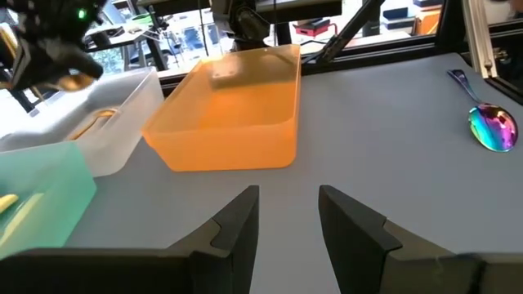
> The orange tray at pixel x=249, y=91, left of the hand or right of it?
Confirmed: left.
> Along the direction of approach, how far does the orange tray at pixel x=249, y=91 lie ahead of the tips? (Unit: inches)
Estimated 15.9 in.
